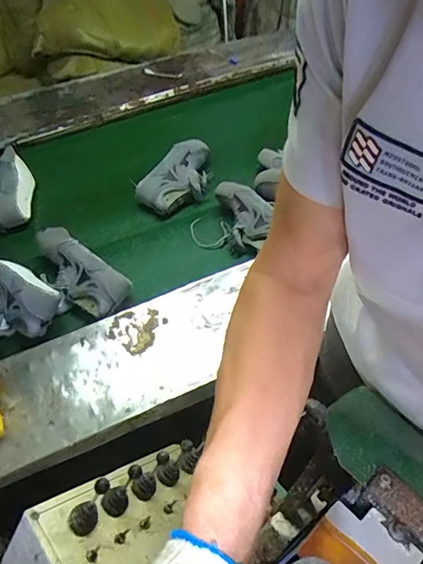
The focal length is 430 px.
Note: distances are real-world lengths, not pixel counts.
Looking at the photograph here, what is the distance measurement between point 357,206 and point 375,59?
88 millimetres

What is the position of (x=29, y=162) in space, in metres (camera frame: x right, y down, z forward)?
(-0.518, -0.339, 1.245)

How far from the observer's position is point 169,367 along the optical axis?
837 millimetres

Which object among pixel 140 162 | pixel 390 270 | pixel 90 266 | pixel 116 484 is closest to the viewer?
pixel 390 270

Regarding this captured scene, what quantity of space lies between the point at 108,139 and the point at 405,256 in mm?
1194

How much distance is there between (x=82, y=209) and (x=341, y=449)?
976mm

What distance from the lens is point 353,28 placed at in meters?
0.24

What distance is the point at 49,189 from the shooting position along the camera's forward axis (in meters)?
1.21

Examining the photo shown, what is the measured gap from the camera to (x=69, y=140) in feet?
4.31

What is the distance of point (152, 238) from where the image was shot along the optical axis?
1107 mm

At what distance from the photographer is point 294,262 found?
385 millimetres

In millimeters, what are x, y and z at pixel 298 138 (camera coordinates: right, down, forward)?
(65, -108, 329)

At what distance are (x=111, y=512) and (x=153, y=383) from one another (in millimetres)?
236

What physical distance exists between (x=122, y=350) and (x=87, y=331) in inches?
3.32

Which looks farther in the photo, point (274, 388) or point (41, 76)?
point (41, 76)

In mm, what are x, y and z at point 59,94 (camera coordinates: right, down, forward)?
(-484, -600, 1405)

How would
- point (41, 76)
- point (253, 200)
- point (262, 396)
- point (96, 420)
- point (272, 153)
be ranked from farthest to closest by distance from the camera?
point (41, 76) > point (272, 153) > point (253, 200) > point (96, 420) > point (262, 396)

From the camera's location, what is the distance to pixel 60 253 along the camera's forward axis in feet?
3.28

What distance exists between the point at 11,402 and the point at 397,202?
768 millimetres

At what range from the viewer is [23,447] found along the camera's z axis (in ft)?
2.47

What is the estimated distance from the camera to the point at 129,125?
1362 millimetres

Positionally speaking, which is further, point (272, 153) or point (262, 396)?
point (272, 153)

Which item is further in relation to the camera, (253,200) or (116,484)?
(253,200)
